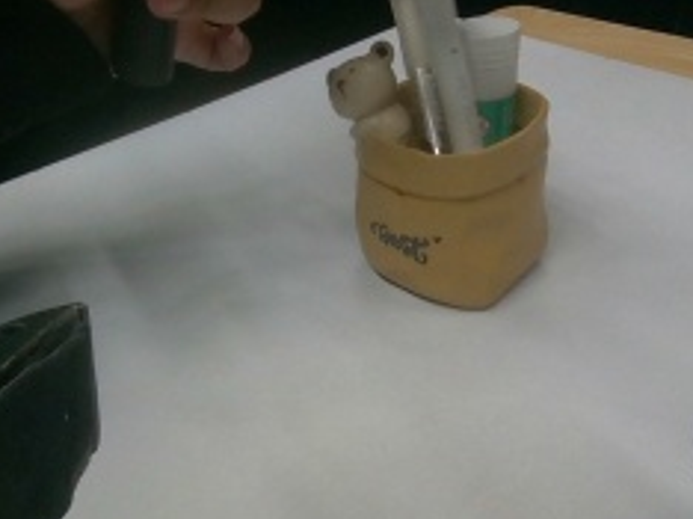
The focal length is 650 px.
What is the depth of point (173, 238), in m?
0.373
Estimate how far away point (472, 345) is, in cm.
26.3
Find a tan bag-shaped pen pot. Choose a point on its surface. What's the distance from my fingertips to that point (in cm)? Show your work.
Where the fingertips would meet: at (381, 333), depth ≈ 11.2 cm
Tan bag-shaped pen pot: at (451, 209), depth ≈ 24.5 cm
Ahead = object depth − fingertip depth = 24.5 − 11.2 = 13.3 cm
Right of the fingertips ≈ 3.7 cm
Down from the fingertips ≈ -4.0 cm
Distance = √(ahead² + right² + down²) = √(13.3² + 3.7² + (-4.0)²) = 14.4 cm
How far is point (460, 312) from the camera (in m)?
0.279
